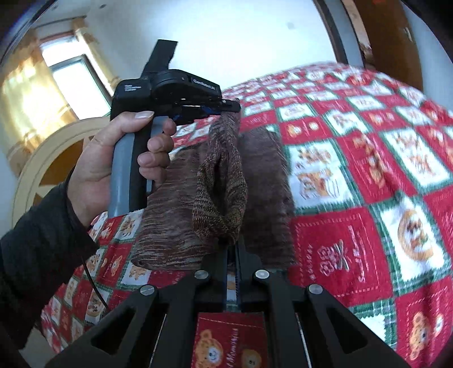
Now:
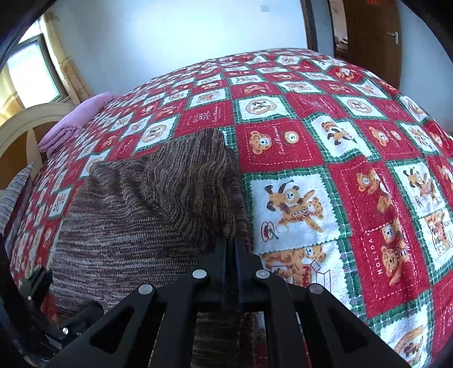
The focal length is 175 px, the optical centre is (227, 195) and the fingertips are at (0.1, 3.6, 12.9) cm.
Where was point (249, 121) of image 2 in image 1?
[287, 121]
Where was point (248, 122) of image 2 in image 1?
[287, 121]
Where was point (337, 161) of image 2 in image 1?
[342, 135]
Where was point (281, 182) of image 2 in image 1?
[307, 147]
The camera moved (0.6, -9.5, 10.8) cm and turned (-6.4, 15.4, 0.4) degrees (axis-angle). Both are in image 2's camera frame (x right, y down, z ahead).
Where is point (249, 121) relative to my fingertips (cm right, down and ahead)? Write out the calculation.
In image 1: (287, 121)
Lens distortion: too large to triangulate
Depth ≈ 23.3 cm
Right of the camera ≈ 3.1 cm
Down from the camera ≈ -10.5 cm
Offset = (right, down, depth) − fingertips = (3.1, -10.5, 23.3) − (0.1, 3.6, 12.9) = (3.0, -14.1, 10.4) cm
Would the fingertips close on that exact spot? no
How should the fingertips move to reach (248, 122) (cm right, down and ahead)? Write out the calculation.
In image 1: (287, 121)
Lens distortion: too large to triangulate
Depth ≈ 23.2 cm
Right of the camera ≈ 2.9 cm
Down from the camera ≈ -10.3 cm
Offset = (right, down, depth) − fingertips = (2.9, -10.3, 23.2) − (0.1, 3.6, 12.9) = (2.8, -13.9, 10.3) cm
Would the fingertips close on that exact spot? no
